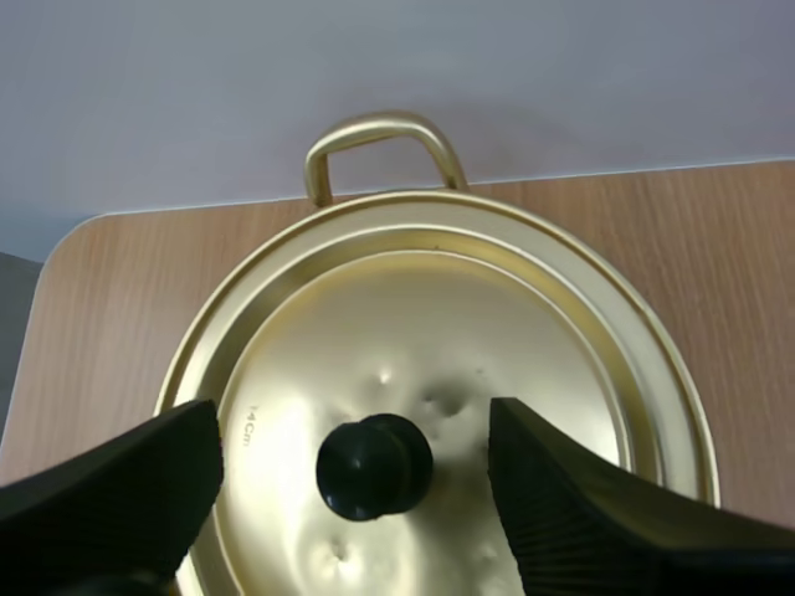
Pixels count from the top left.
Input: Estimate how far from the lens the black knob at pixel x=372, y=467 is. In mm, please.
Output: 116 millimetres, roughly.
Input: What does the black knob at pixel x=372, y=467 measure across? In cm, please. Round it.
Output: roughly 2 centimetres
